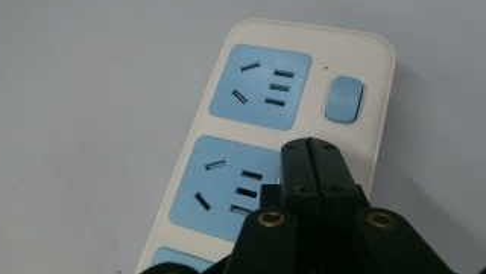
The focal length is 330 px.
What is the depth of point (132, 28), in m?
0.19
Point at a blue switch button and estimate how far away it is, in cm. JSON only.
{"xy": [345, 92], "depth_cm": 12.1}
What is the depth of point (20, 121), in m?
0.18
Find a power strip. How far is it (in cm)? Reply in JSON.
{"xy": [301, 82], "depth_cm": 12.4}
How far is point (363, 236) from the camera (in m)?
0.07
